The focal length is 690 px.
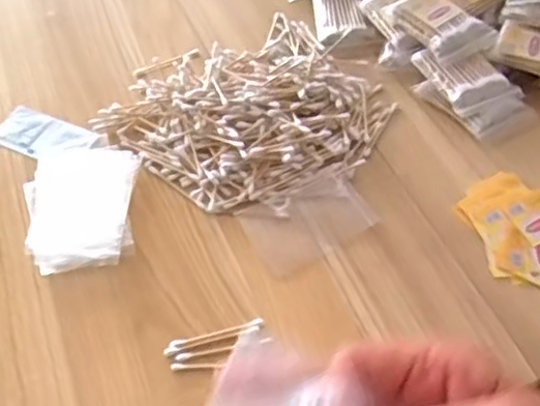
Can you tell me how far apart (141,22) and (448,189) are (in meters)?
0.38

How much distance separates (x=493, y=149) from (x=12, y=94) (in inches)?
18.44

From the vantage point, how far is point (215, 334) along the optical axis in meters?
0.52

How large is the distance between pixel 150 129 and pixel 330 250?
20.8cm

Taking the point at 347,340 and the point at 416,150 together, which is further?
the point at 416,150

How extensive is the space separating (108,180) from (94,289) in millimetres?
108

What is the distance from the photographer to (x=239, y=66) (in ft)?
2.23

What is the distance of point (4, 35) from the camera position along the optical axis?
0.75 m

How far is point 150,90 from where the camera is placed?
0.65 metres

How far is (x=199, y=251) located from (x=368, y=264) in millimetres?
138

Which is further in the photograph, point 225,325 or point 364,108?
point 364,108

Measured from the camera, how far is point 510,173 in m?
0.60

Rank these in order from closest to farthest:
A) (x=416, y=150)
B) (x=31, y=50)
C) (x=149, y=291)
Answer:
(x=149, y=291), (x=416, y=150), (x=31, y=50)

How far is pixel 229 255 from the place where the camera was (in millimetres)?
565

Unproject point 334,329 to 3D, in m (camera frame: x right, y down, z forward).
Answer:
(0.048, 0.095, 0.523)

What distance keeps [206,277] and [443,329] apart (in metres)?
0.19

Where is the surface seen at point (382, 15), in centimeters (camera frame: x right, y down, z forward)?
(11.0, -18.4, 67.8)

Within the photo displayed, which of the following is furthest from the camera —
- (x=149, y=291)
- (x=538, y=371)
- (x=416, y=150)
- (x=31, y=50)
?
(x=31, y=50)

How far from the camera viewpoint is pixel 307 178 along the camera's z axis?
0.60 meters

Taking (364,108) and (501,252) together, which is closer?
(501,252)

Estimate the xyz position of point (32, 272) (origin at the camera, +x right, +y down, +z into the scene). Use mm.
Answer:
(-195, 57, 562)

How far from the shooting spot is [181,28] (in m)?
0.74

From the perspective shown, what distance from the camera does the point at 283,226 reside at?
22.73 inches
